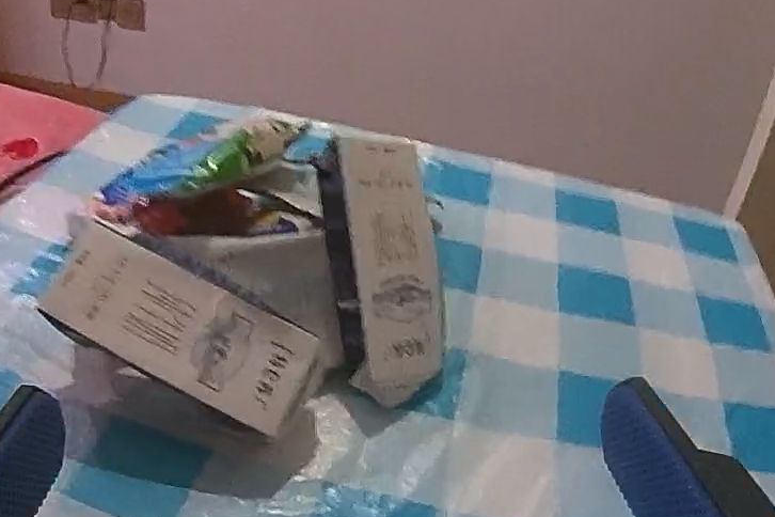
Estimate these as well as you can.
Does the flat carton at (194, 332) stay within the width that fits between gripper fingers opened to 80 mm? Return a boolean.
True
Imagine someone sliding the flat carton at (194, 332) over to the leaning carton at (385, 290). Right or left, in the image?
right
